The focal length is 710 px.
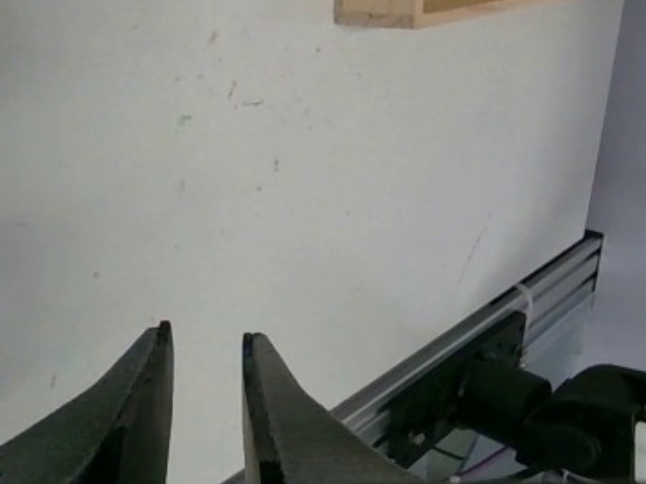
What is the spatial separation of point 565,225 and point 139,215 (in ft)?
1.73

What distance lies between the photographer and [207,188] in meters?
0.33

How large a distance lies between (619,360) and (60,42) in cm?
75.6

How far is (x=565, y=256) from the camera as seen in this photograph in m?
0.75

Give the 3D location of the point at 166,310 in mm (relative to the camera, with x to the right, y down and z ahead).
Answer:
(-76, 33, 334)

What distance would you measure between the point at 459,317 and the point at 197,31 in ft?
1.20

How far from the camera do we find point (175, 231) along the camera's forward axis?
1.066 ft

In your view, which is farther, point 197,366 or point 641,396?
point 641,396

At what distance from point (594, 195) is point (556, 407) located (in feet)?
1.10

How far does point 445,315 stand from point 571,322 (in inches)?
11.71

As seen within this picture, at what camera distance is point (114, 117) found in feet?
0.93

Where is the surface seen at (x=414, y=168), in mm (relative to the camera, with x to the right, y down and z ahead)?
(59, -48, 476)

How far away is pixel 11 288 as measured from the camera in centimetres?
26.5

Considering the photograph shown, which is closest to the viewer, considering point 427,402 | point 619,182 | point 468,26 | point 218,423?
point 218,423

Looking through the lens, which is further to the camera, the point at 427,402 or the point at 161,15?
the point at 427,402

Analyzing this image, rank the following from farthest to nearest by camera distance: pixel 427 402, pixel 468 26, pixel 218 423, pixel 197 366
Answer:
pixel 427 402, pixel 468 26, pixel 218 423, pixel 197 366

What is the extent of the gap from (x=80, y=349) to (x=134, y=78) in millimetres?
119

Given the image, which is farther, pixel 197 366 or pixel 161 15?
pixel 197 366

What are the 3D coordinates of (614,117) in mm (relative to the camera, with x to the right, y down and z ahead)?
(293, -126, 756)

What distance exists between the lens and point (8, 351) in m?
0.27

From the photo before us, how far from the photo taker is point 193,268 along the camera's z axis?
34.1cm

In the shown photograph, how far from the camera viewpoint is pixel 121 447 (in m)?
0.08

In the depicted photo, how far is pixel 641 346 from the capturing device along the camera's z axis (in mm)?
818
